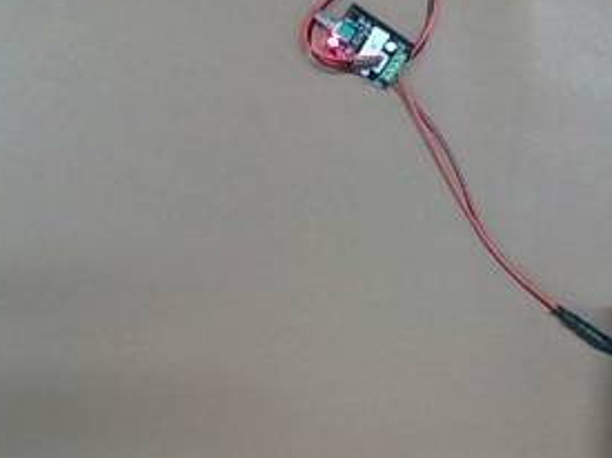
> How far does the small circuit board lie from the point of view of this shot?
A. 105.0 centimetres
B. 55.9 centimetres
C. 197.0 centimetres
B. 55.9 centimetres
